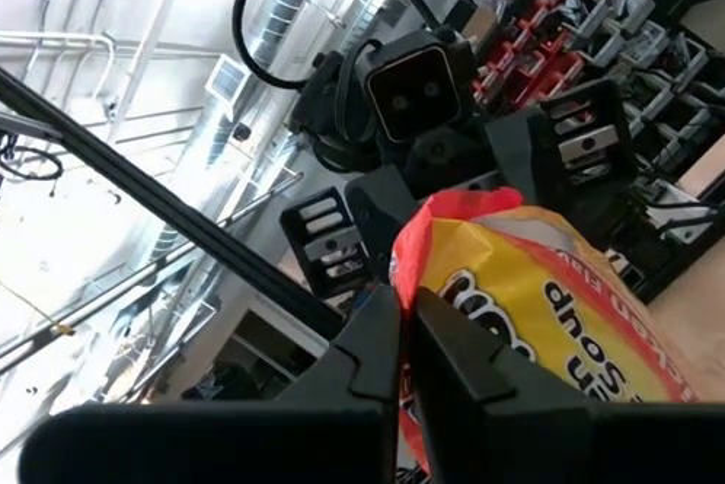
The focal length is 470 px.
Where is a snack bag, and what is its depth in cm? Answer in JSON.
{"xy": [492, 251], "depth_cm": 11.1}
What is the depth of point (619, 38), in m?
1.861
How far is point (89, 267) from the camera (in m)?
3.814
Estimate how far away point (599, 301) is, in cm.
11.3
